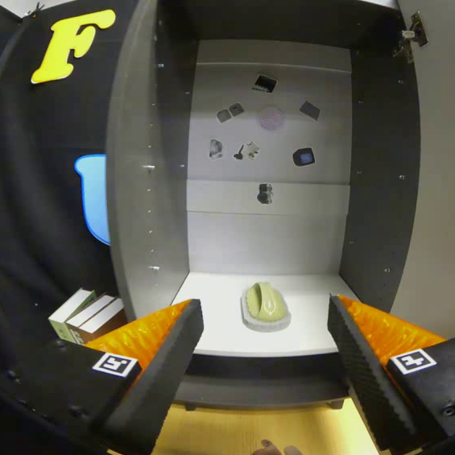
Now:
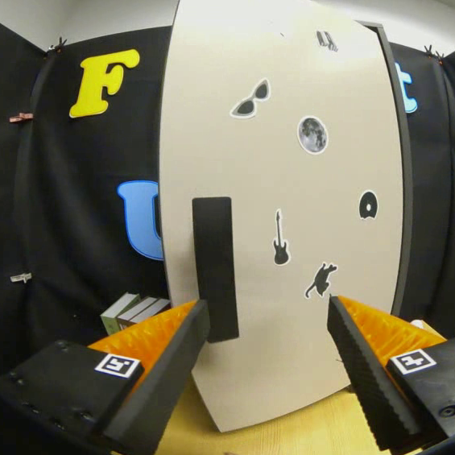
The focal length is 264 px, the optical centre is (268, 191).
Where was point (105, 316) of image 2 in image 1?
[53, 318]
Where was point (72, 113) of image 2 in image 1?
[34, 78]
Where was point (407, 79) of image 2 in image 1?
hidden
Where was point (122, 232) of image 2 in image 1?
[79, 213]
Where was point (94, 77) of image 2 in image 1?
[63, 40]
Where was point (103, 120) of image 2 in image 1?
[67, 86]
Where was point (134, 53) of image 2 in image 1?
[109, 14]
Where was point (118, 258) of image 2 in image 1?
[74, 242]
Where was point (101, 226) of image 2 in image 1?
[57, 207]
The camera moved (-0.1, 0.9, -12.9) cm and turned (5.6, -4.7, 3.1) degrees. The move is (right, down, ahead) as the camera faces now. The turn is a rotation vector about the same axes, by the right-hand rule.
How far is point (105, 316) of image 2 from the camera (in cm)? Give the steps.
In image 1: (53, 318)
Lens distortion: too large to triangulate
Depth by eye ≈ 45.3 cm
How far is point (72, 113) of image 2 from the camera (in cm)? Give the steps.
In image 1: (34, 78)
Lens distortion: too large to triangulate
Depth by eye ≈ 76.1 cm
